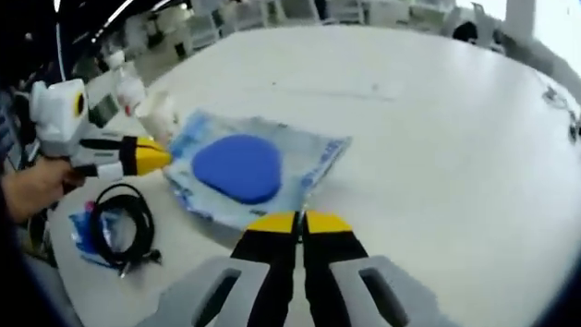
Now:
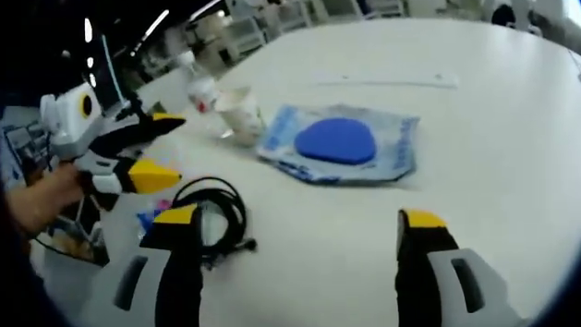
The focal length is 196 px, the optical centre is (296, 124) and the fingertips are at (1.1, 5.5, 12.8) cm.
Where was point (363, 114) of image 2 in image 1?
[278, 131]
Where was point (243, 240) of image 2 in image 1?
[150, 251]
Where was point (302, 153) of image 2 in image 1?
[195, 174]
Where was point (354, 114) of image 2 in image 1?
[268, 130]
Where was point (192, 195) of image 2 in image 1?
[110, 200]
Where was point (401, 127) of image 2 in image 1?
[323, 152]
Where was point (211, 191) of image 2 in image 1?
[126, 198]
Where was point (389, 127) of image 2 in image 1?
[306, 150]
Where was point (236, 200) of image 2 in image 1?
[146, 209]
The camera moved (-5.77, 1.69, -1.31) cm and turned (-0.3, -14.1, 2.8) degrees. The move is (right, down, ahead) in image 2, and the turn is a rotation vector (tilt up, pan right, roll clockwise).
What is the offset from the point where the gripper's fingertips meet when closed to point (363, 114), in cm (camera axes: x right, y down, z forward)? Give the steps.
Match in image 1: (278, 131)
Lens distortion: too large to triangulate
Depth ≈ 26.9 cm
Right of the camera ≈ 9.6 cm
Down from the camera ≈ -1.5 cm
Offset = (right, down, depth) - fingertips = (9.6, -1.5, 26.9) - (1.1, 5.5, 12.8) = (8.5, -7.0, 14.1) cm
Between the fingers? no
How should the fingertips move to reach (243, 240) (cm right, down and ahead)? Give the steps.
Match in image 1: (150, 251)
Lens distortion: too large to triangulate
Depth ≈ 18.0 cm
Right of the camera ≈ -5.7 cm
Down from the camera ≈ 12.7 cm
Offset = (right, down, depth) - fingertips = (-5.7, 12.7, 18.0) - (1.1, 5.5, 12.8) = (-6.8, 7.2, 5.2) cm
Between the fingers? no
